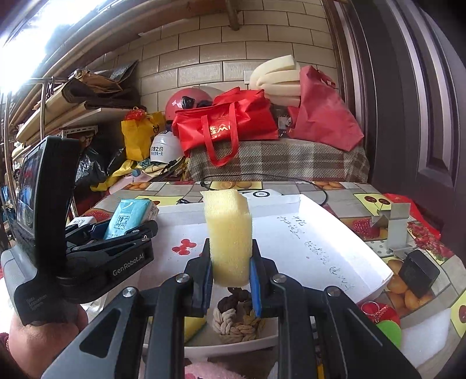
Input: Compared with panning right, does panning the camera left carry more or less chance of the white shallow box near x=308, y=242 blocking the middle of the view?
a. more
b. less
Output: b.
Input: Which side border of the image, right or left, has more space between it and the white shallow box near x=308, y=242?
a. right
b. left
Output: b.
